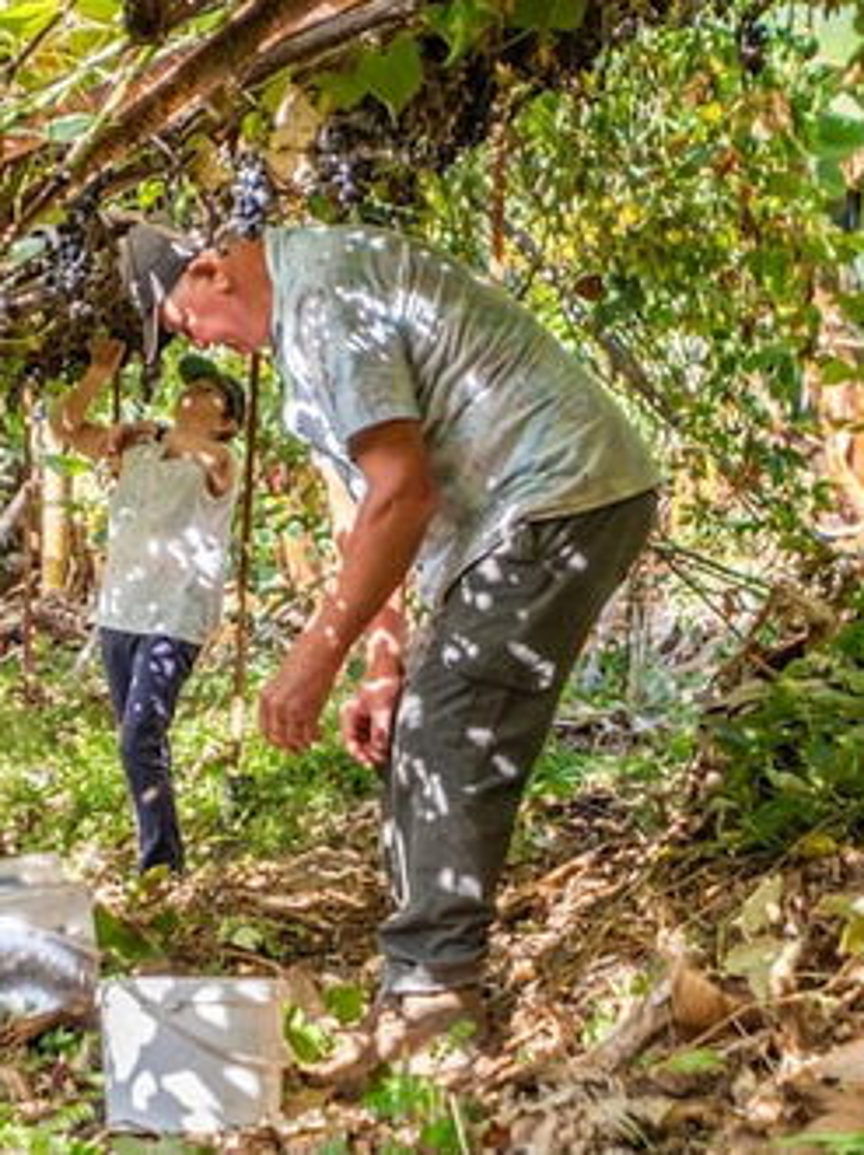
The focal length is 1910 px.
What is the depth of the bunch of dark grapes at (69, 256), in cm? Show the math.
Opposite edges: (75, 216), (64, 297)
True size ≈ 15.4 cm
Apparent size = √((75 − 64)² + (297 − 216)²) = 82 px
Distance = focal length × true size ÷ apparent size = 1910 × 15.4 ÷ 82 = 358.7 cm
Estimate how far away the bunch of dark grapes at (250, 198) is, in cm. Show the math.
Opposite edges: (252, 151), (247, 235)
True size ≈ 14.9 cm
Apparent size = √((252 − 247)² + (235 − 151)²) = 84 px
Distance = focal length × true size ÷ apparent size = 1910 × 14.9 ÷ 84 = 338.8 cm
